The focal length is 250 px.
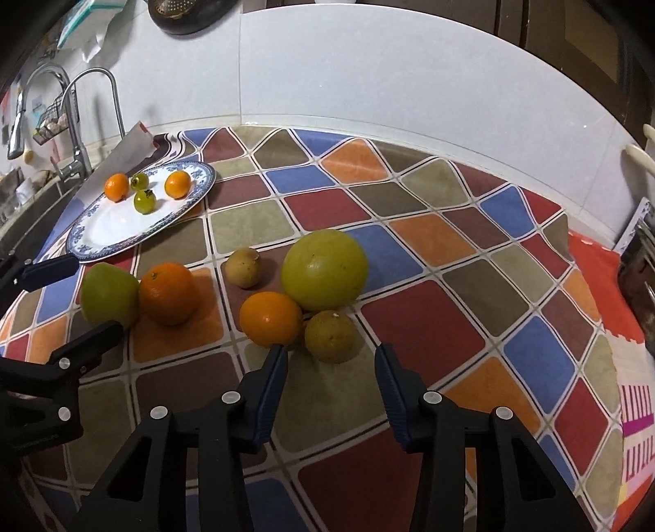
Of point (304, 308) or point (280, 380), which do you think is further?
point (304, 308)

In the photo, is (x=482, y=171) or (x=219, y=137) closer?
(x=482, y=171)

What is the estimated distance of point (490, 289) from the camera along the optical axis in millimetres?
184

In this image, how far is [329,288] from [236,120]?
0.372 meters

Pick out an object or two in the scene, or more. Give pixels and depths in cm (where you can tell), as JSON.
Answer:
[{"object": "cloth", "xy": [451, 328], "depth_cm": 15.7}, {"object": "curved tap", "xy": [77, 123]}, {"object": "big green fruit", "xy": [108, 298]}, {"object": "blue-rimmed white plate", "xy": [110, 229]}]

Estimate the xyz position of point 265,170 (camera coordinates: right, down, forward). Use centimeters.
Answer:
(-8.6, -14.6, 29.9)

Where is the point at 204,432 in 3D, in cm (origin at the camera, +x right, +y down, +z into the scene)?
(-3.6, 4.3, 5.6)

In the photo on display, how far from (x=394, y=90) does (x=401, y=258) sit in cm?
23.9

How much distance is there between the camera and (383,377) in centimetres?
9.7

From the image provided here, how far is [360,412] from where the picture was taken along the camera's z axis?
4.68 inches

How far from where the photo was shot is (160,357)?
126mm

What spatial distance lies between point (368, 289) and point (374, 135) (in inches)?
9.68

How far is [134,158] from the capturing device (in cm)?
32.3

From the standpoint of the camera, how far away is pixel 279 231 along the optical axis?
0.213 m

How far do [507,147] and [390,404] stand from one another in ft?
1.201

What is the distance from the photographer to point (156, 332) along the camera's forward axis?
136 mm

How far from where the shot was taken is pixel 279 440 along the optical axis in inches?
4.15

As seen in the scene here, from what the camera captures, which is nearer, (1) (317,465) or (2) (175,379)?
(1) (317,465)
